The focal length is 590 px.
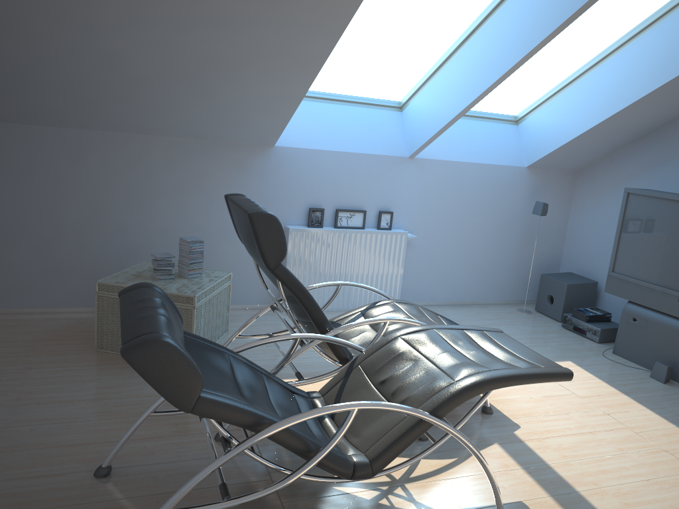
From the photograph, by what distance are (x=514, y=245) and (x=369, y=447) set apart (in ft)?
14.1

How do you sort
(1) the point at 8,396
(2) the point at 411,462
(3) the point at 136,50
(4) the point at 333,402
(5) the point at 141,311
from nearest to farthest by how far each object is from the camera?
(5) the point at 141,311
(2) the point at 411,462
(4) the point at 333,402
(1) the point at 8,396
(3) the point at 136,50

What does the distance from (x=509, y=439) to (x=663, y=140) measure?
11.5 ft

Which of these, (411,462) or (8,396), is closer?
(411,462)

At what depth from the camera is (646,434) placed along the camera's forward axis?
12.2 ft

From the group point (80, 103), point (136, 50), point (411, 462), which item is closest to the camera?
point (411, 462)

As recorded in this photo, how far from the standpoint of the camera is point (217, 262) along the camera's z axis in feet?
17.1

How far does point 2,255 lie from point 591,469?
4.42 meters

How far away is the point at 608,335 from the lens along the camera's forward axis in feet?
17.9

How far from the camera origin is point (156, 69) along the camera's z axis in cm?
389

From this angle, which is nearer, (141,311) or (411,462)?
(141,311)

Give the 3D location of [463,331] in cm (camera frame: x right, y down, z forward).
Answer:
(67, 41, 318)

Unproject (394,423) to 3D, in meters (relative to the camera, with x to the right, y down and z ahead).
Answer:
(0.24, 0.73, 2.54)

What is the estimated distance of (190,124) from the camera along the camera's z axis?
4.67 metres

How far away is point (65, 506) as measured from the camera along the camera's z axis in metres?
2.54

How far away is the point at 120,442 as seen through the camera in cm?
277

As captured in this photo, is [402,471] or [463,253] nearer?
[402,471]

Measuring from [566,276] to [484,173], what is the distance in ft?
4.65

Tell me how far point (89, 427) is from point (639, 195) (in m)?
4.56

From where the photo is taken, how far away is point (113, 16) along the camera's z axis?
10.9 ft

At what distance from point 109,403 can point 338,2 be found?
2.68 metres

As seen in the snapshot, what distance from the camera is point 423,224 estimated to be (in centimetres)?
588

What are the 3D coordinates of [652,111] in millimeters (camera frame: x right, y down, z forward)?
(2713, -1243, 5092)
